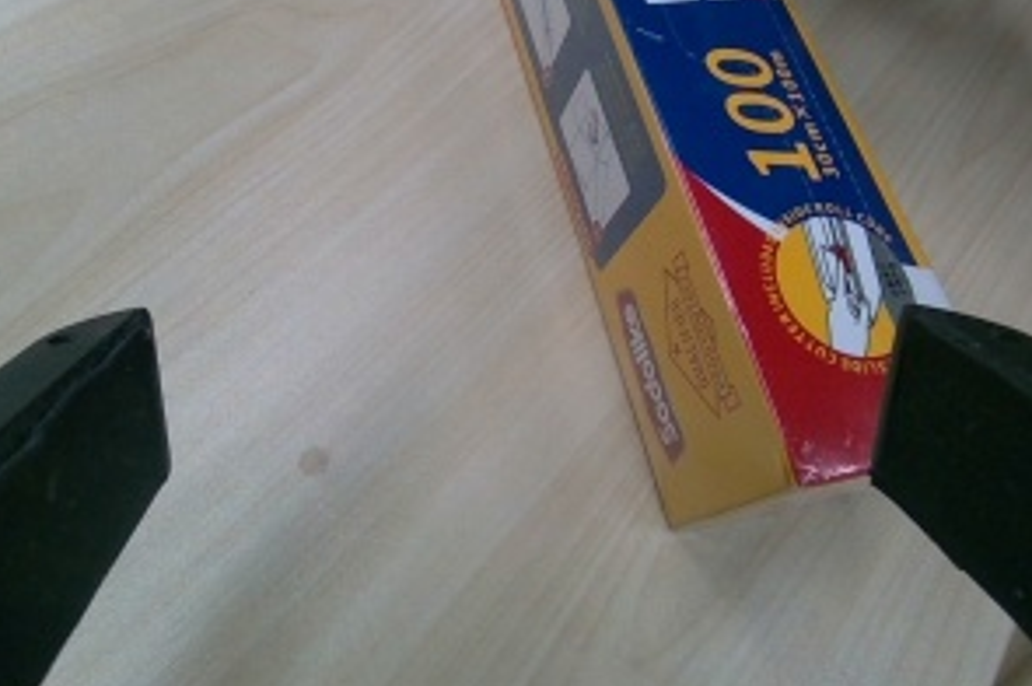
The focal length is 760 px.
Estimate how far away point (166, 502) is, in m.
0.16
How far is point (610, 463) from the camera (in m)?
0.18
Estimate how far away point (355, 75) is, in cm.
21.9
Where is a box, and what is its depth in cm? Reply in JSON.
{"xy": [760, 271], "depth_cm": 14.8}
